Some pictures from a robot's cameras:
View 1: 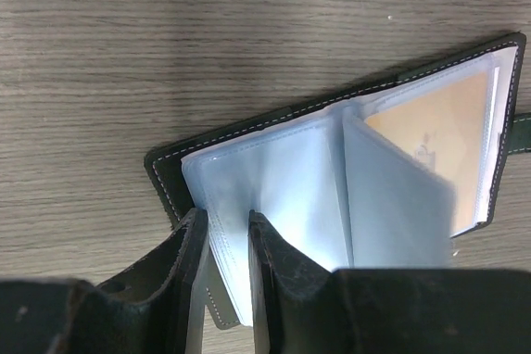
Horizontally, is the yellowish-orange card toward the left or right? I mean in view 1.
right

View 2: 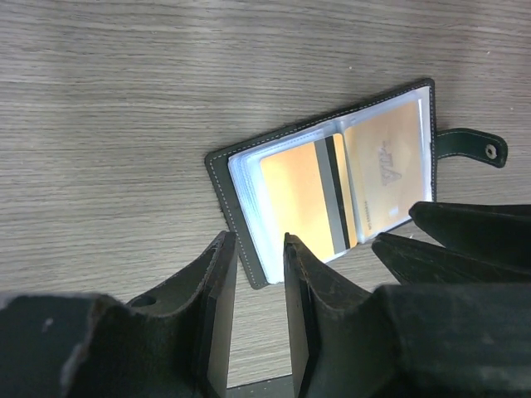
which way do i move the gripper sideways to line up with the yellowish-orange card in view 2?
right

